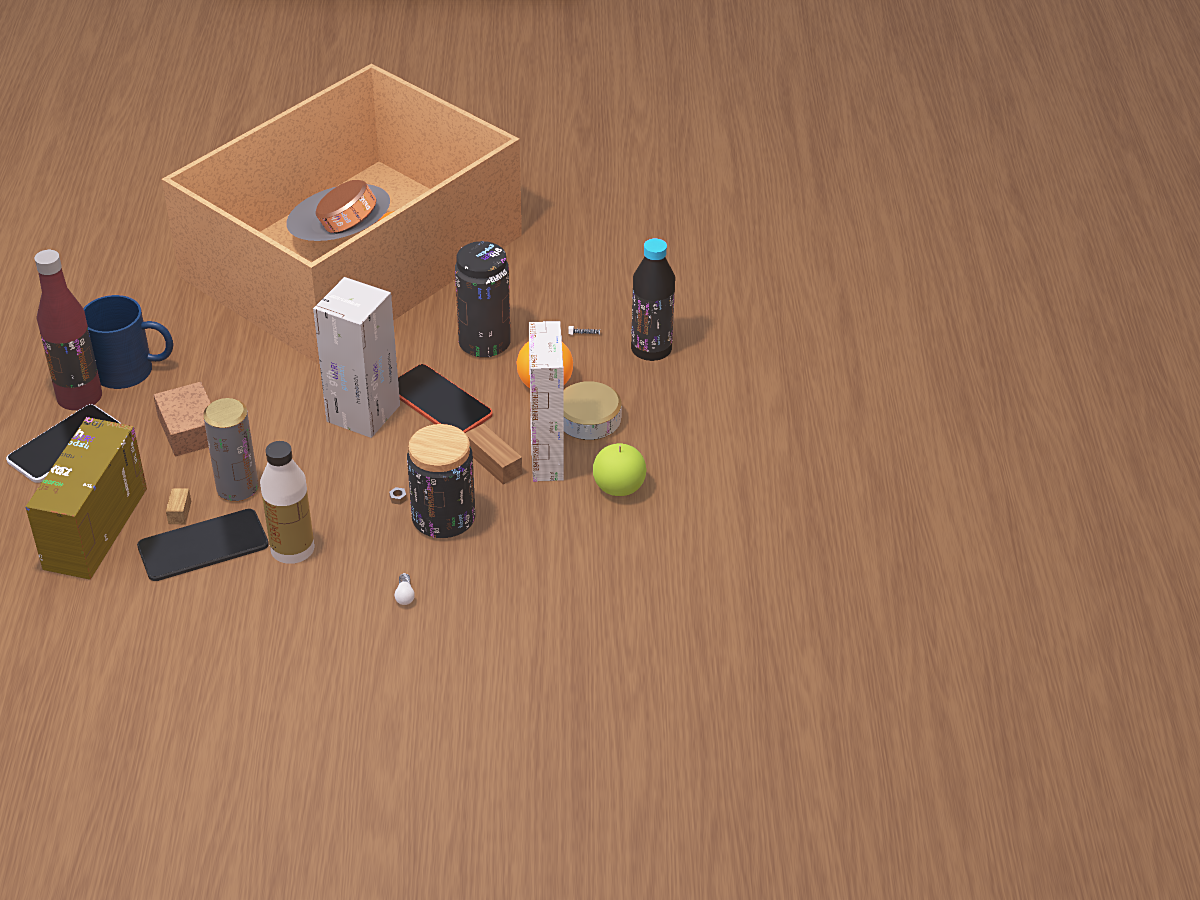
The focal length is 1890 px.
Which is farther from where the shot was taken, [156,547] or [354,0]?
[354,0]

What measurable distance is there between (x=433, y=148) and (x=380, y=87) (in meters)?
0.12

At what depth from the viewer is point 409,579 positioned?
2265mm

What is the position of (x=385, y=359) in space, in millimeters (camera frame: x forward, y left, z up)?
(2432, 276, 116)

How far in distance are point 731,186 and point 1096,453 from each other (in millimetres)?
742

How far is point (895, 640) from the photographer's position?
2223 mm

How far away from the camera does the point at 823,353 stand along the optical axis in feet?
8.55

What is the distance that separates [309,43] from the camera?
125.34 inches

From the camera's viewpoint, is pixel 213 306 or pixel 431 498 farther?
pixel 213 306

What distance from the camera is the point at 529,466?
2.43m

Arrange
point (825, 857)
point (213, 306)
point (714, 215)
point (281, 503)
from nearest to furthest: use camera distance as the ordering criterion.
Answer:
point (825, 857) → point (281, 503) → point (213, 306) → point (714, 215)

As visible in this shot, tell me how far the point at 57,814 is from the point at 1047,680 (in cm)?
111.6

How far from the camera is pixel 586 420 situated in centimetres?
244.7

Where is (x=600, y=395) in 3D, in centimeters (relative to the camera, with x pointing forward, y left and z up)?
(248.3, -0.1, 7.2)

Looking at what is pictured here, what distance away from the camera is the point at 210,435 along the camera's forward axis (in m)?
2.31

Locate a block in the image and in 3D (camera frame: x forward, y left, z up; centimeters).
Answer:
(494, 454), at (240.5, 13.4, -0.6)

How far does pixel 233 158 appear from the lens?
267.6 centimetres

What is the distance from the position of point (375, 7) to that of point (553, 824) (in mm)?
1741
